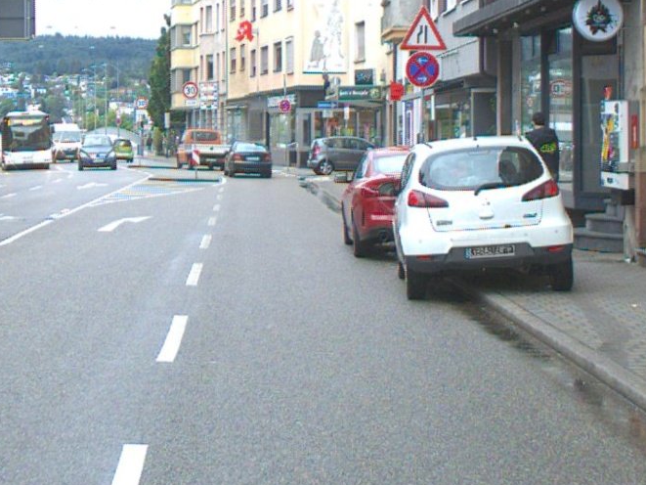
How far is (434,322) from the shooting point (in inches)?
559

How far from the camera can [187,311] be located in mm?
14506

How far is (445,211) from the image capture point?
15.8m

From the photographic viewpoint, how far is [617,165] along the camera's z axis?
19822mm

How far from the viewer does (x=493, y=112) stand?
3361cm

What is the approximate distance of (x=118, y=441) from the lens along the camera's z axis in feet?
26.6

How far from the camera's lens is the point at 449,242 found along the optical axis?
1581 cm

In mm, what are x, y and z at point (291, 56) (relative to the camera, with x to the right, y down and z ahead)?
(-1519, -8763, 78209)

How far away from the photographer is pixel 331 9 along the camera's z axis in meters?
77.1

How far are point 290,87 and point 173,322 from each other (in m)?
66.8

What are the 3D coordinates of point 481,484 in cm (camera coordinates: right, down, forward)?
(72, 105, 749)

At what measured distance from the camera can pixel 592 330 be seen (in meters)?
13.0

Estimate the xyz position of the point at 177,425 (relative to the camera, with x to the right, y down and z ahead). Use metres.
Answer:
(-0.79, 0.94, 8.55)
